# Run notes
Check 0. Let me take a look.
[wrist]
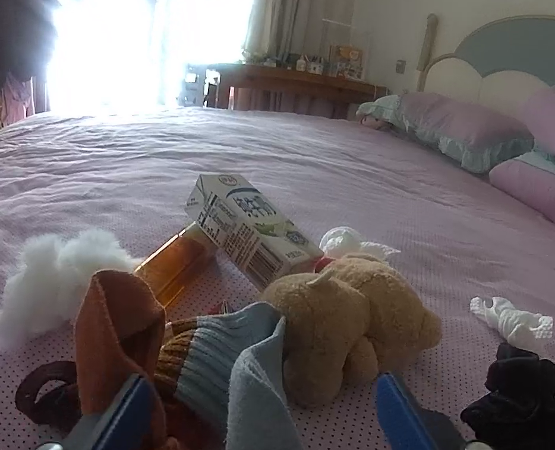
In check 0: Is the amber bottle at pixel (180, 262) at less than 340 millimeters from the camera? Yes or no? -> yes
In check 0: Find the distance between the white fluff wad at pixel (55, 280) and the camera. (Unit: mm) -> 188 millimeters
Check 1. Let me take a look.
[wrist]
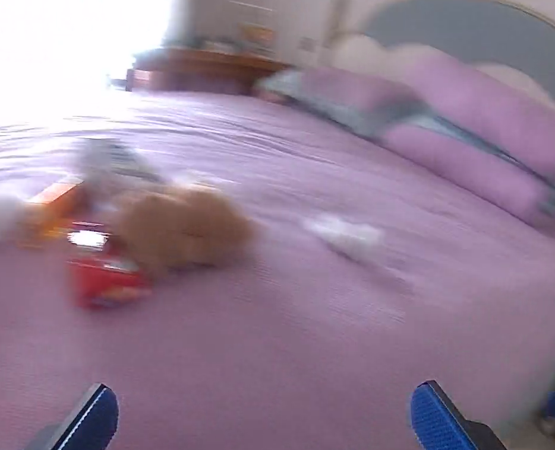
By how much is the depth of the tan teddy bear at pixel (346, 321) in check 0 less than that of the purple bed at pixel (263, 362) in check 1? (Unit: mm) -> 37 millimeters
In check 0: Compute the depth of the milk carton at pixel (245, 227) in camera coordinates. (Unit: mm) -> 268 millimeters
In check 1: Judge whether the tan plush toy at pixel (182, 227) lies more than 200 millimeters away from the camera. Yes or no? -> yes
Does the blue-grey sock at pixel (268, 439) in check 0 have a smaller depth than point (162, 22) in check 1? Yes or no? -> yes
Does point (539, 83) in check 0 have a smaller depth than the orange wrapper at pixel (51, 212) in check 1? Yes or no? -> no
